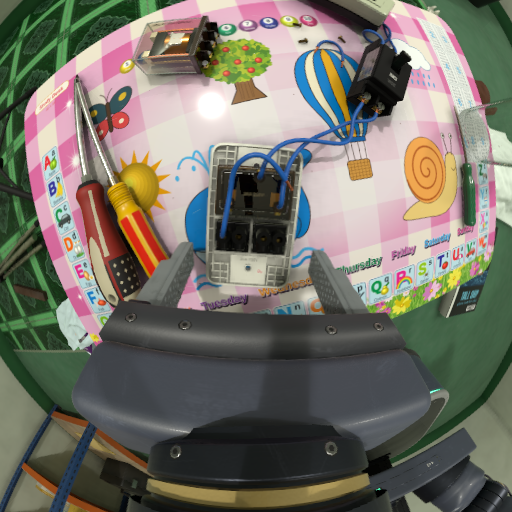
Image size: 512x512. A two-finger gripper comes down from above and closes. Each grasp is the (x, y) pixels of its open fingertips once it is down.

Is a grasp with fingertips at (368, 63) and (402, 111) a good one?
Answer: No

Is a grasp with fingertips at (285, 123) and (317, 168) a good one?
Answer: Yes

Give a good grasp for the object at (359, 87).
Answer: [[306, 122], [344, 163]]

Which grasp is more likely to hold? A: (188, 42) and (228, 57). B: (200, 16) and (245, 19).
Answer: A

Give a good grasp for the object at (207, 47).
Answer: [[188, 50], [227, 50]]

